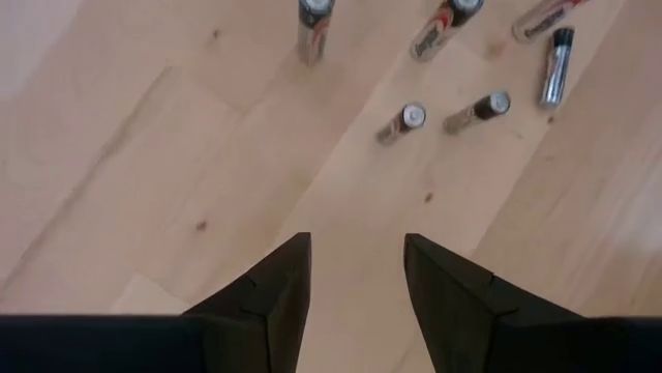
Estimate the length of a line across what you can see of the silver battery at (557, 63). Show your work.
Actual size ≈ 4.4 cm
Edges: (549, 108), (565, 28)
Size in pixels = √((565 − 549)² + (108 − 28)²) = 82 px
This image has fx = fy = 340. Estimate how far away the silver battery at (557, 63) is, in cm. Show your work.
Depth = focal length × actual size ÷ size in pixels = 340 × 4.4 ÷ 82 = 18.2 cm
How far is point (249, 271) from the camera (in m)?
0.075
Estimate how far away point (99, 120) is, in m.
0.160
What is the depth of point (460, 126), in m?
0.168
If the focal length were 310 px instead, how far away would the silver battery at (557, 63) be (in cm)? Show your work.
Depth = focal length × actual size ÷ size in pixels = 310 × 4.4 ÷ 82 = 16.6 cm
